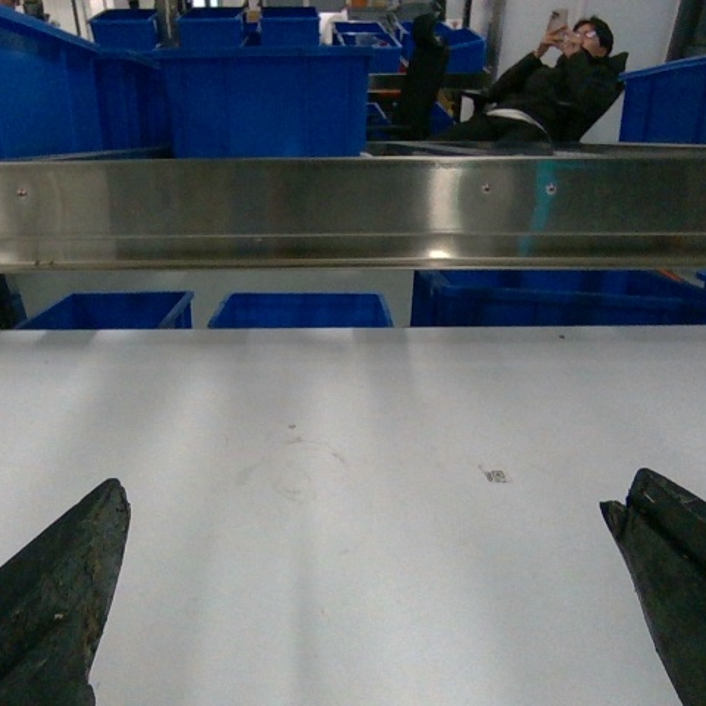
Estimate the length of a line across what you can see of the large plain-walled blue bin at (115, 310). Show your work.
True size ≈ 34.8 cm
Edges: (46, 310), (190, 310)
Apparent size = 190 − 46 = 144 px
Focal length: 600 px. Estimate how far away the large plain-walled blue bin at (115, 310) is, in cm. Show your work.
Depth = focal length × true size ÷ apparent size = 600 × 34.8 ÷ 144 = 145.0 cm
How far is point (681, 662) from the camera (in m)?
0.084
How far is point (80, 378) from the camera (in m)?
0.541
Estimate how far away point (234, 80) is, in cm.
93.5
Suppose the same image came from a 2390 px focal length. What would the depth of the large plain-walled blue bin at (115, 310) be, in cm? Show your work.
Depth = focal length × true size ÷ apparent size = 2390 × 34.8 ÷ 144 = 577.6 cm
